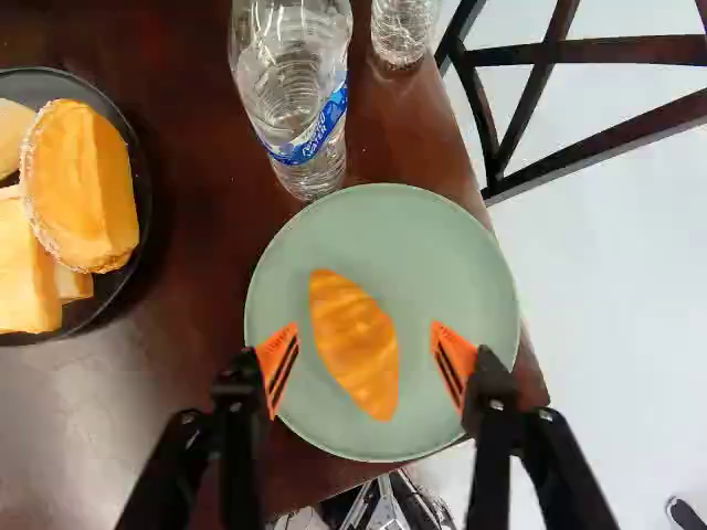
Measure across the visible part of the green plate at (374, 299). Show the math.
True size ≈ 25.7 cm
Opposite edges: (335, 193), (431, 454)
Apparent size = √((431 − 335)² + (454 − 193)²) = 278 px
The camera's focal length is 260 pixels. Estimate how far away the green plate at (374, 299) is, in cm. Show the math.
Depth = focal length × true size / apparent size = 260 × 25.7 / 278 = 24.0 cm
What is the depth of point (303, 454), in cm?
25.3
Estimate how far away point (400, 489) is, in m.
0.65
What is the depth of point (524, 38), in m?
1.03
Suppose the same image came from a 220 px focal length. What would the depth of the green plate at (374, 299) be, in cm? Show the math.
Depth = focal length × true size / apparent size = 220 × 25.7 / 278 = 20.3 cm
